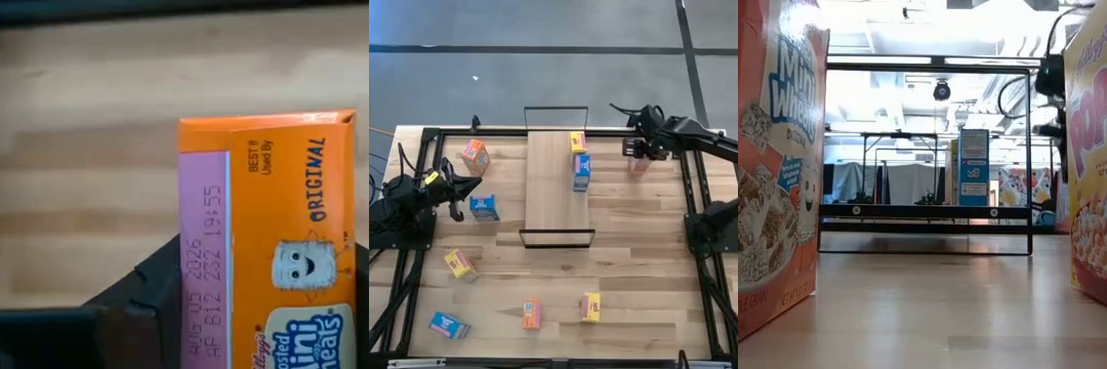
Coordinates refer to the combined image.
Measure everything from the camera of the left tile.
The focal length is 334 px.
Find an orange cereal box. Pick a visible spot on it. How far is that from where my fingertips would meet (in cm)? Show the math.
Where the fingertips would meet: at (259, 242), depth ≈ 10.9 cm
Orange cereal box: at (267, 236), depth ≈ 7.1 cm
Forward = object depth - fingertip depth = 7.1 - 10.9 = -3.8 cm
Right of the fingertips ≈ -0.2 cm
Down from the fingertips ≈ -0.8 cm
Distance = sqrt(forward^2 + right^2 + down^2) = sqrt((-3.8)^2 + (-0.2)^2 + (-0.8)^2) = 3.9 cm
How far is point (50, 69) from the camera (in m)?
0.23
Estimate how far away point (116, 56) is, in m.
0.22
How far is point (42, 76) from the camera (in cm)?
22.8
